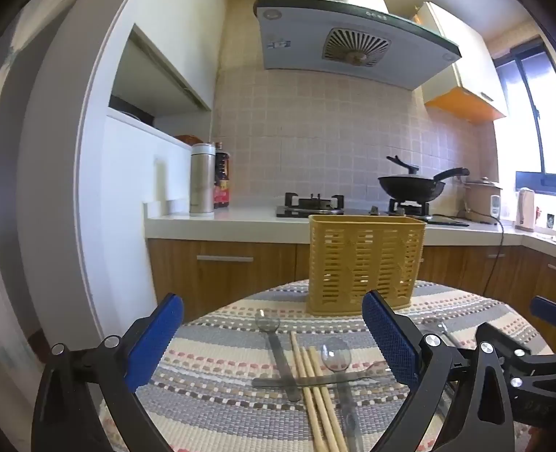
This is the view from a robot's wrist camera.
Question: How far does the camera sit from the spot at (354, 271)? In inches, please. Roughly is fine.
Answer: 12 inches.

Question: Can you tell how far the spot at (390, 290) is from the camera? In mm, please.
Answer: 310 millimeters.

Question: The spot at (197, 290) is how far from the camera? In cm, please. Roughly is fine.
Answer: 56 centimeters.

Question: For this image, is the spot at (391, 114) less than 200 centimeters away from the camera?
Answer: Yes.

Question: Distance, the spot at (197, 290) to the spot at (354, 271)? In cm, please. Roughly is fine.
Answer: 43 centimeters.

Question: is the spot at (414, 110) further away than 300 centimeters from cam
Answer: No.

